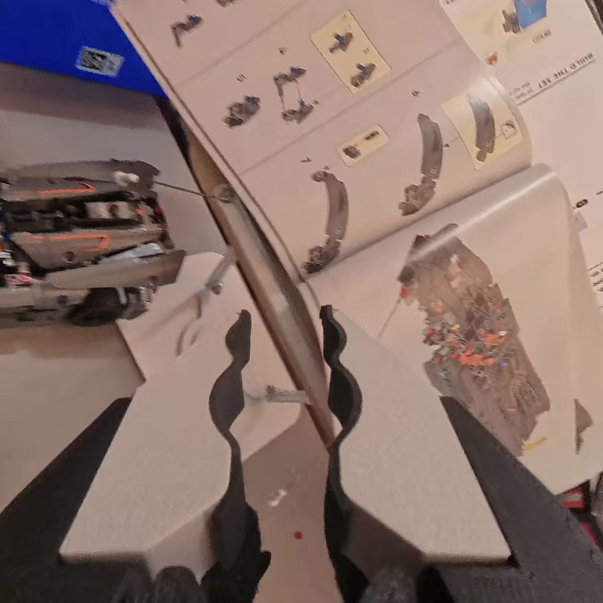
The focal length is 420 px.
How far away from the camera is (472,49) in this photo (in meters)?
0.32

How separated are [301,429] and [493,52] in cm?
40.0

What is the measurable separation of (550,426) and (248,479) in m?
0.28

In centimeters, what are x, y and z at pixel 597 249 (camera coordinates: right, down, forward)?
(22.1, -3.6, 32.8)

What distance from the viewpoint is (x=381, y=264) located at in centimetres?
26.6

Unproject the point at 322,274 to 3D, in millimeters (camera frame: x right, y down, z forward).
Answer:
(13, -15, 269)

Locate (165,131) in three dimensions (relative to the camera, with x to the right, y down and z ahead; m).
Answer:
(-0.166, -0.200, 0.532)

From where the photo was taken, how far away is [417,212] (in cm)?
30.1

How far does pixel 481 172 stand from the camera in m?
0.31

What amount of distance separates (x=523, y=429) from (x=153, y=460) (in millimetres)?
320

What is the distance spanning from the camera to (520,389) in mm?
310

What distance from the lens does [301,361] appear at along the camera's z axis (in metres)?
0.29

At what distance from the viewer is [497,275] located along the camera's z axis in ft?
0.94

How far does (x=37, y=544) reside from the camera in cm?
5.8

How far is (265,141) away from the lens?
0.30 metres

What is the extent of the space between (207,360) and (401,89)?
0.899 feet
